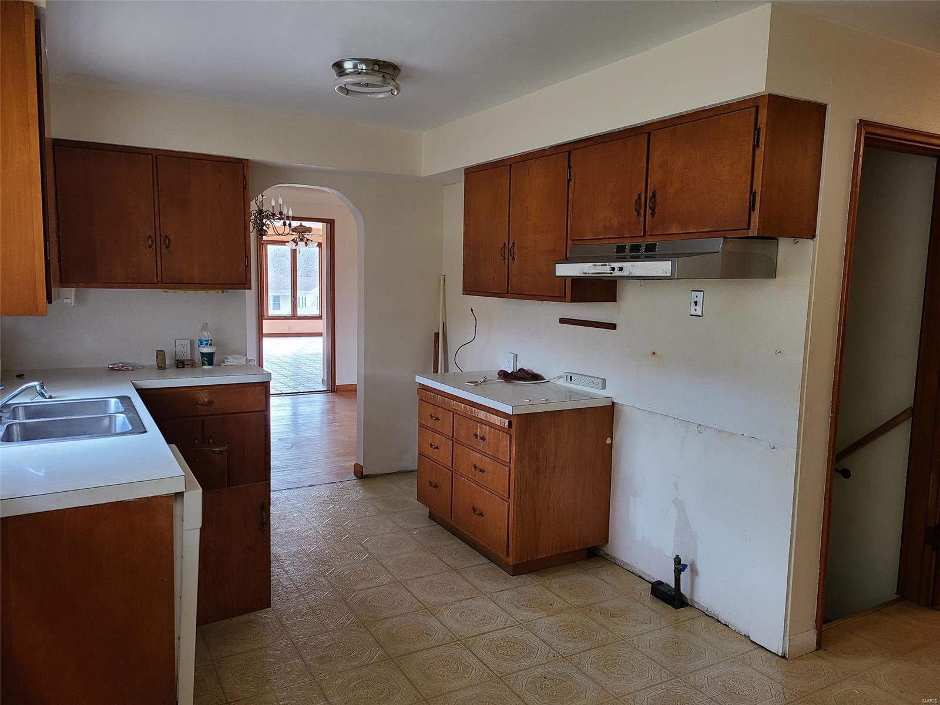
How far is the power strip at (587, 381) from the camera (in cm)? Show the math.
Edge pixels: (563, 376), (606, 384)
Real span ≈ 23.8 cm
Span in the image = √((606 - 563)² + (384 - 376)²) = 44 px
Focal length ≈ 710 px
Depth = focal length × real span / span in the image = 710 × 23.8 / 44 = 384.0 cm
